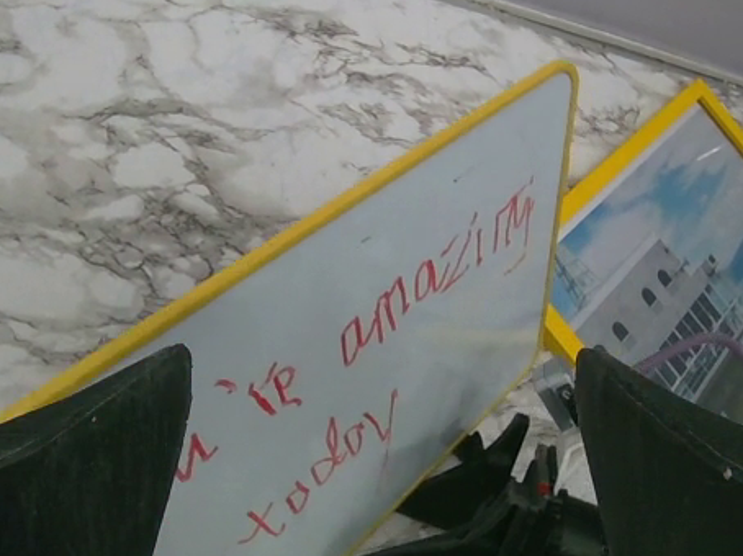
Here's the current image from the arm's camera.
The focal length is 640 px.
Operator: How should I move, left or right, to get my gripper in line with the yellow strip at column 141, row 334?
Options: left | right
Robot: left
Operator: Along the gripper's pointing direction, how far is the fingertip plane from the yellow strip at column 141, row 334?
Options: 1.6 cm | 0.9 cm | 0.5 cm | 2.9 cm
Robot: 2.9 cm
